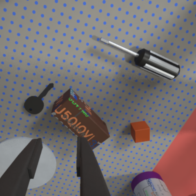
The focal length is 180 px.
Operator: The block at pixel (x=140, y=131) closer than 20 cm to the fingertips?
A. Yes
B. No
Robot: A
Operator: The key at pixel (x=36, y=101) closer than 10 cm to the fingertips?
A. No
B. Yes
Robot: A
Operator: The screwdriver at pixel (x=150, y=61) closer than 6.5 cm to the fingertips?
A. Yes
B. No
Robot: B
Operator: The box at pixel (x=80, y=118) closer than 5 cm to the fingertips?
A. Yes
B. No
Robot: B
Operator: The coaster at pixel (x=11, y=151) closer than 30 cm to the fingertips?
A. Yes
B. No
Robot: A
